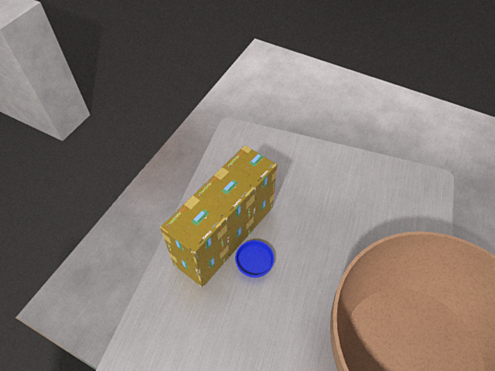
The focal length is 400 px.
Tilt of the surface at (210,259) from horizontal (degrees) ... 90
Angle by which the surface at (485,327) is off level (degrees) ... 67
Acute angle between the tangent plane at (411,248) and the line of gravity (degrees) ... 9
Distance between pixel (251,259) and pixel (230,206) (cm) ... 12
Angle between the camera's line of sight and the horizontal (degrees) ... 55
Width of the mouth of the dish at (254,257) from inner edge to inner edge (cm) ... 5
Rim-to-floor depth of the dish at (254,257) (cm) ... 1
